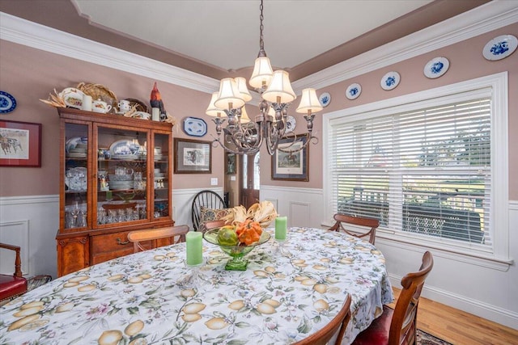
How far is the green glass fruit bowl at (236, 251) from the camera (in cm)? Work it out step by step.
Opposite edges: (203, 233), (270, 238)
Actual size ≈ 34.7 cm
Size in the image = √((270 - 203)² + (238 - 233)²) = 67 px
Focal length ≈ 220 px
Distance = focal length × actual size / size in the image = 220 × 34.7 / 67 = 113.9 cm
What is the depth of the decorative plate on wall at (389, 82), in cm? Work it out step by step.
Opposite edges: (380, 81), (400, 81)
Actual size ≈ 21.3 cm
Size in the image = 400 - 380 = 20 px
Distance = focal length × actual size / size in the image = 220 × 21.3 / 20 = 234.3 cm
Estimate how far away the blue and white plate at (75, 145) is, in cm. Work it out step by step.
Opposite edges: (65, 144), (87, 144)
Actual size ≈ 20.6 cm
Size in the image = 87 - 65 = 22 px
Distance = focal length × actual size / size in the image = 220 × 20.6 / 22 = 206.0 cm
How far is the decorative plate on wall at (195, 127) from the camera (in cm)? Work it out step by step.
Opposite edges: (182, 126), (207, 126)
Actual size ≈ 36.2 cm
Size in the image = 207 - 182 = 25 px
Distance = focal length × actual size / size in the image = 220 × 36.2 / 25 = 318.6 cm
